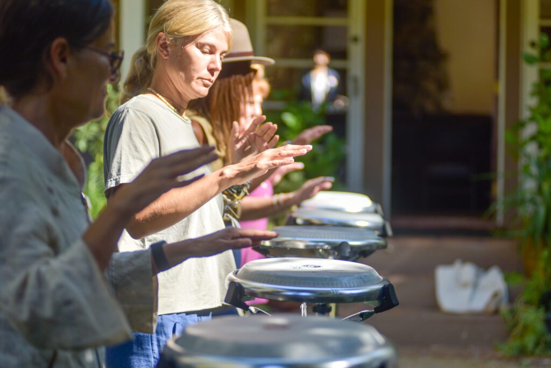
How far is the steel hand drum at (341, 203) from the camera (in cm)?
697.7
